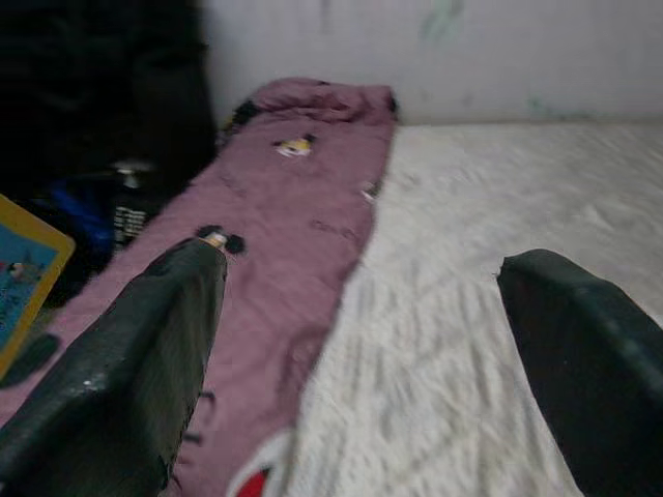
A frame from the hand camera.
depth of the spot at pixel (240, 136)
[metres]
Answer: Approx. 1.213 metres.
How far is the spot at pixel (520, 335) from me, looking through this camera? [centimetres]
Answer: Approx. 9.4 centimetres.
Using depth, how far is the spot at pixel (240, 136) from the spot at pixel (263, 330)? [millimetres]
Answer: Approx. 814 millimetres.
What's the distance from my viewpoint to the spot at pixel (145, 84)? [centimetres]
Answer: Approx. 103.5 centimetres.
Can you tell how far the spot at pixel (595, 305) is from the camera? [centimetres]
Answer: Approx. 7.1 centimetres.
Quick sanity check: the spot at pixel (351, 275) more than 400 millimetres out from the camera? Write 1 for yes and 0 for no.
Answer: 1
